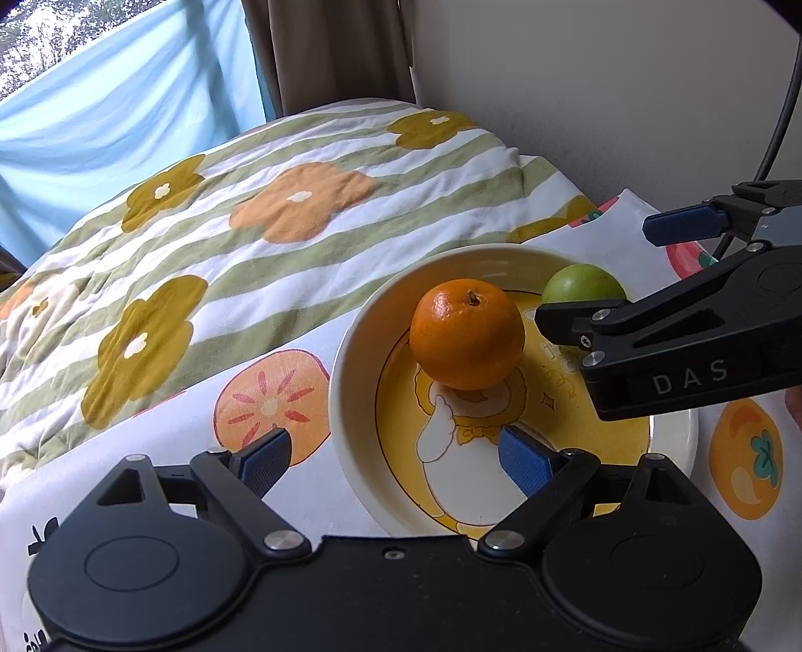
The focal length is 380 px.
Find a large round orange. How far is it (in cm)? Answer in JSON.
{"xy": [466, 331], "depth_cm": 17.7}
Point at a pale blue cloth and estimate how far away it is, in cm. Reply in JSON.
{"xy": [168, 87], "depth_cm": 87.3}
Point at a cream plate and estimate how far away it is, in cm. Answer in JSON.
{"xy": [416, 444], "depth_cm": 19.2}
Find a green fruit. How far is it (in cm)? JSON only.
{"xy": [583, 281], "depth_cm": 18.3}
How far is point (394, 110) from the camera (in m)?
0.925
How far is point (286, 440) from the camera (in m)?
0.140
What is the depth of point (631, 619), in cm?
3.6
